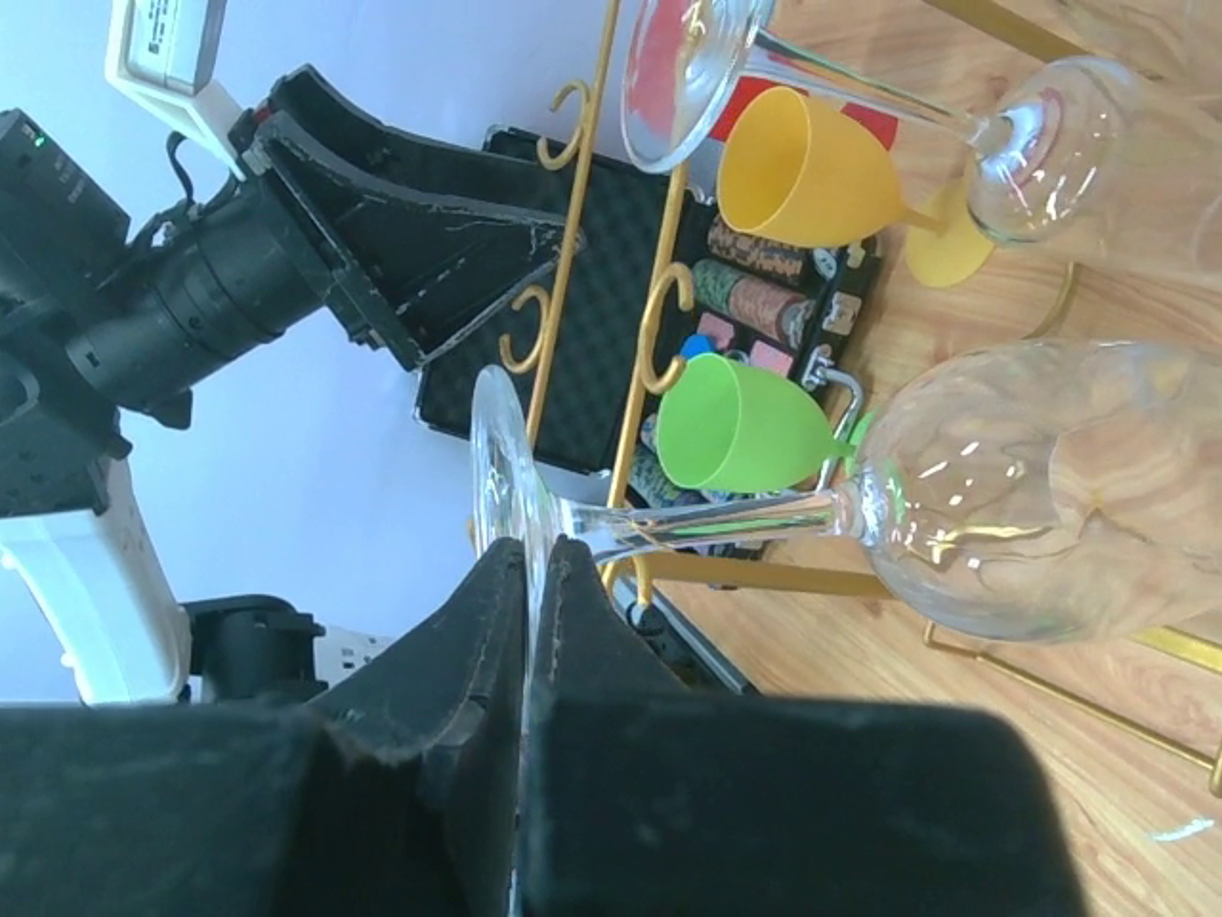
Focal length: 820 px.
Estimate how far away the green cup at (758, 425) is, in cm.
50.9
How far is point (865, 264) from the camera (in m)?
0.586
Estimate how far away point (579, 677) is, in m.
0.083
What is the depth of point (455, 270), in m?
0.316
